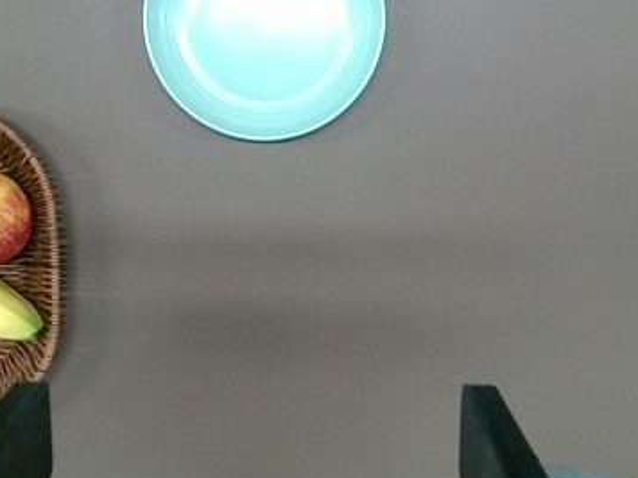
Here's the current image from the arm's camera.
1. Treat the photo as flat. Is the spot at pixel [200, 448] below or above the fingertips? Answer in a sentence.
In the photo, the spot at pixel [200, 448] is below the fingertips.
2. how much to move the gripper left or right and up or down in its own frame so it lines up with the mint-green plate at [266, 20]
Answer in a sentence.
To line the gripper up with the mint-green plate at [266, 20] in its own frame, it should move 20 millimeters to the left and 122 millimeters up.
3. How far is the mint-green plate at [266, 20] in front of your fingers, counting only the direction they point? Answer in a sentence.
The fingertips would come level with the mint-green plate at [266, 20] after a forward move of 429 millimeters.
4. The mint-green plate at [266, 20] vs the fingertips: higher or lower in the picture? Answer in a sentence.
The mint-green plate at [266, 20] is higher in the picture.
